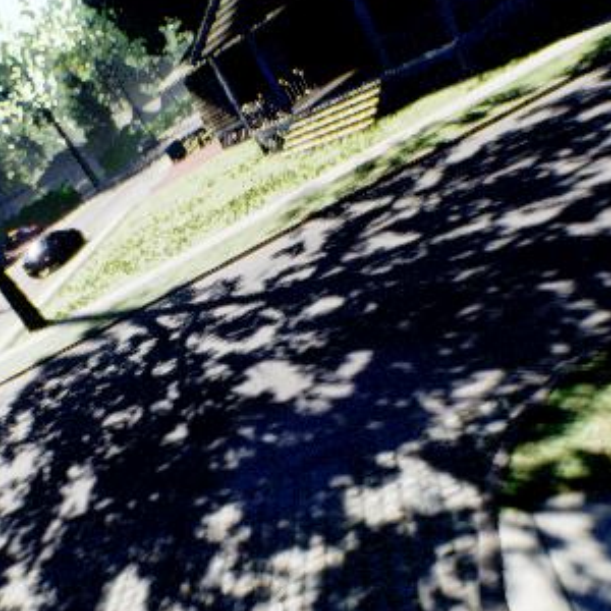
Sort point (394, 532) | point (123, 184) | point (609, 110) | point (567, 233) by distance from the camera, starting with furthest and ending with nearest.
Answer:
point (123, 184) → point (609, 110) → point (567, 233) → point (394, 532)

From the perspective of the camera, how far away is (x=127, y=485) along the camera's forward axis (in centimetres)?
836

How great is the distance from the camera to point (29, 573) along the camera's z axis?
7.55m

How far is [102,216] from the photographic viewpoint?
43.3m

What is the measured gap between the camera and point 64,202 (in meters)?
66.7

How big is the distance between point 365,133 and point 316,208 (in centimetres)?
604

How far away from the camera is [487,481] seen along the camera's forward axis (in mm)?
5312

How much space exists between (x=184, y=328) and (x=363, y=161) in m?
6.81

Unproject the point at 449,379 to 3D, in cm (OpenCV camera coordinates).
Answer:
(144, 80, 697)

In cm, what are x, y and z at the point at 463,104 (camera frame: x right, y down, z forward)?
(362, -471, 1664)

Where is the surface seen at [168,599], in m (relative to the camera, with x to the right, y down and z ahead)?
(-1.32, 2.80, 5.86)

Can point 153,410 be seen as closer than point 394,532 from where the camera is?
No

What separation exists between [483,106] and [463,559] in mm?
12599

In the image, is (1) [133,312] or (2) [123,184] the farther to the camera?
(2) [123,184]

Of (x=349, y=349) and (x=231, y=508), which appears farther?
(x=349, y=349)

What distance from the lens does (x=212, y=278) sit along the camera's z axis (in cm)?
1537

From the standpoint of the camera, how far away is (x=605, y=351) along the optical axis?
239 inches

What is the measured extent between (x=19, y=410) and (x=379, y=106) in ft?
45.4

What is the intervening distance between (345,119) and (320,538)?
18.2 m

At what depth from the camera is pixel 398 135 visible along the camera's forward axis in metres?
17.5

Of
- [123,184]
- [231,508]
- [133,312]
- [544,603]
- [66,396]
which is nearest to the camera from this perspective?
[544,603]

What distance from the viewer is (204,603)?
5593 millimetres

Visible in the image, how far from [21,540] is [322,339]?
5108mm
